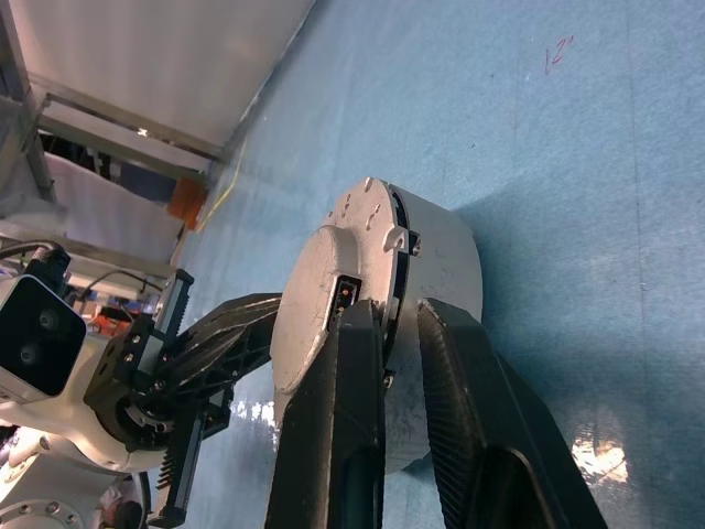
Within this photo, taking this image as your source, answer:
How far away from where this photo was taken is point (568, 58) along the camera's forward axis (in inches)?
5.93

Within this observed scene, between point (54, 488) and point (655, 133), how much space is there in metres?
0.311

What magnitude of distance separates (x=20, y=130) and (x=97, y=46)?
0.931 ft

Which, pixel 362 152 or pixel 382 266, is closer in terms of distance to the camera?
pixel 382 266

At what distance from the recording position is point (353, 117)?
0.325m

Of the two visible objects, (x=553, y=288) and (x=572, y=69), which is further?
(x=572, y=69)

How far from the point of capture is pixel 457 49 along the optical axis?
0.221 meters

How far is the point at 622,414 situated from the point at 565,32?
0.133 m

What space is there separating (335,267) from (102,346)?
0.155 meters

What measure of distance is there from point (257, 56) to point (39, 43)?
1.385ft

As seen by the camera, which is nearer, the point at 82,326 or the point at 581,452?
the point at 581,452

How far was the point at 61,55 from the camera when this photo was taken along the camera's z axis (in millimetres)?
775

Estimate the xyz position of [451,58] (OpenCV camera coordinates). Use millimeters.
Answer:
(53, -107, 224)

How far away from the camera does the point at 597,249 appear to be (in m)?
0.118

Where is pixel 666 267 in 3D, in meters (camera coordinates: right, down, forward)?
(0.074, 0.001, 0.100)

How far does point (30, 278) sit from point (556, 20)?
24.1cm

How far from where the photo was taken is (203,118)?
854mm

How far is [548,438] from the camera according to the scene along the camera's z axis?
0.205 feet

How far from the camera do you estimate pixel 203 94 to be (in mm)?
789

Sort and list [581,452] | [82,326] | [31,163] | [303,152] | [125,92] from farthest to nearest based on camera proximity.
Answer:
[31,163], [125,92], [303,152], [82,326], [581,452]

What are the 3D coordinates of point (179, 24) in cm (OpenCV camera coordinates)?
(-25.6, -36.1, 64.7)

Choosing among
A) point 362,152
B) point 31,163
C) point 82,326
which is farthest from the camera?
point 31,163

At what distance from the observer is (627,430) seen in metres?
0.097
